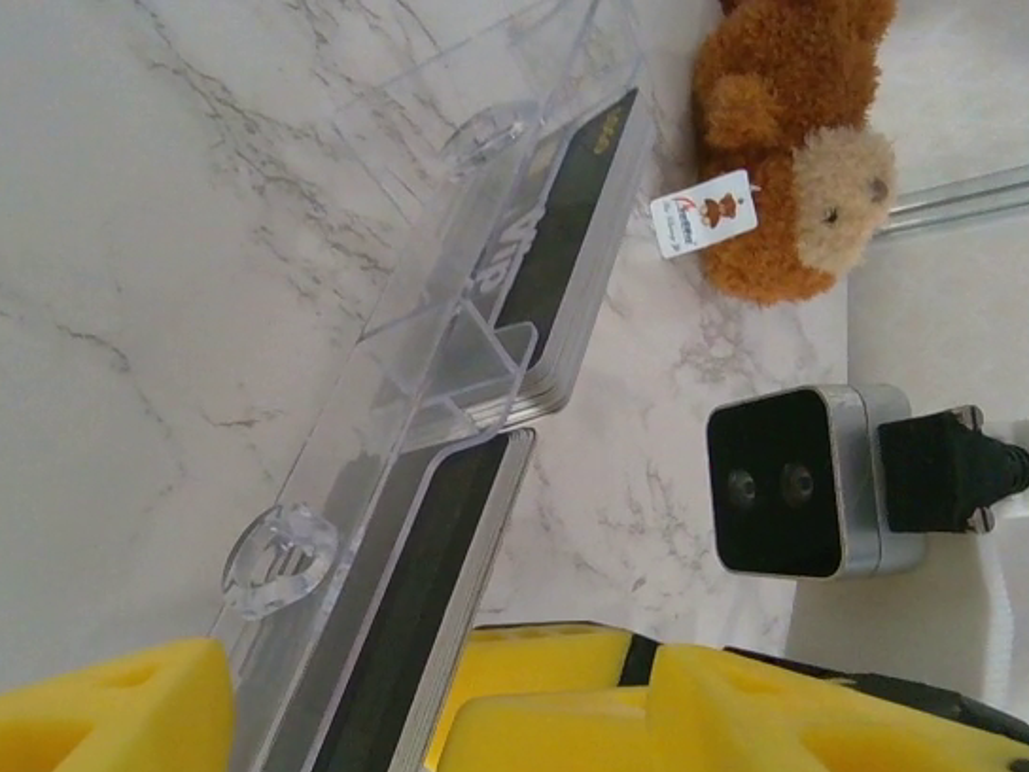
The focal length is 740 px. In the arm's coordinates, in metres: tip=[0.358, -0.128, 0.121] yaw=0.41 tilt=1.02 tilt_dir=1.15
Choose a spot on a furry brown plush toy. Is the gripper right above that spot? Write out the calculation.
Furry brown plush toy: pixel (787, 70)
Where the gripper would land: (72, 609)
Offset right in the image ≈ 0.331 m
Offset up in the image ≈ 0.264 m
Image right, in the arm's axes = (cos(yaw), sin(yaw)) = (cos(0.41), sin(0.41)) = (0.917, 0.399)
Image up, in the arm's axes = (-sin(yaw), cos(yaw)) = (-0.399, 0.917)
Move = offset right × image right + offset up × image up = 0.331 × (0.917, 0.399) + 0.264 × (-0.399, 0.917) = (0.198, 0.374) m
Target = tip + move = (0.358, -0.128) + (0.198, 0.374) = (0.556, 0.246) m
Length of the move = √(0.198² + 0.374²) = 0.423 m
Lined up (within 0.02 m)? 0.423 ≥ 0.02, so no
